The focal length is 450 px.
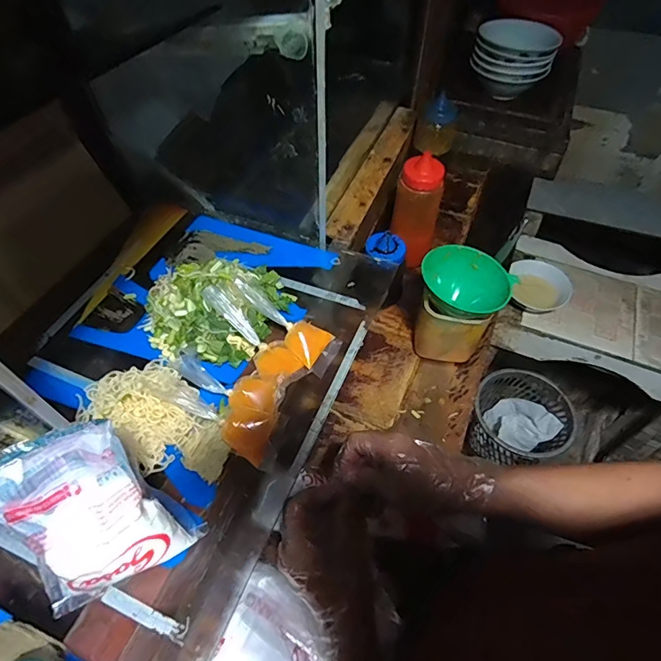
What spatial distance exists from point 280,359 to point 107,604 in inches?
10.14

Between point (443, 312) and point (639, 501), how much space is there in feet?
0.938

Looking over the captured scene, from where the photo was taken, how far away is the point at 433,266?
60.8 cm

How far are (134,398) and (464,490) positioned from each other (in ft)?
1.043

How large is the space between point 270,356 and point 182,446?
0.125 metres

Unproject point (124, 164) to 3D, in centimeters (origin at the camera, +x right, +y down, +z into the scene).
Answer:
(-30.0, -24.1, 66.1)

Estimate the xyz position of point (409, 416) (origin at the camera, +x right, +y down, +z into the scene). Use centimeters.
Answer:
(10.7, 11.7, 61.6)

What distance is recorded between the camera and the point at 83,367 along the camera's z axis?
0.635 metres

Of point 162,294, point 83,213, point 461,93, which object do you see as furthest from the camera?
point 461,93

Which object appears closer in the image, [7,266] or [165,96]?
[7,266]

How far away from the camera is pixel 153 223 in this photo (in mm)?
658

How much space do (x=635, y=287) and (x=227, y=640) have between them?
119.8cm

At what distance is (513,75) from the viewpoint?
0.910 meters

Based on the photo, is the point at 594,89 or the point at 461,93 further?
the point at 594,89

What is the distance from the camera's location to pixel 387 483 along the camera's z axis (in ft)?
1.386

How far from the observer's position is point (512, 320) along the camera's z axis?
3.596 ft

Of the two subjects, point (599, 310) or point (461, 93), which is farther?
point (599, 310)

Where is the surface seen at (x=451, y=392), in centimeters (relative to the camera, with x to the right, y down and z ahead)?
(17.1, 8.7, 64.1)

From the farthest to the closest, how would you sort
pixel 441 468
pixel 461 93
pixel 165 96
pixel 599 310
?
pixel 599 310
pixel 461 93
pixel 165 96
pixel 441 468

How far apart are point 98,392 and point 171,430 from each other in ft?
0.293

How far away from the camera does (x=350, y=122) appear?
951 millimetres

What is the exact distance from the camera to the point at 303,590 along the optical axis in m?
0.380

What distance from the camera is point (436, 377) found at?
65.2 centimetres
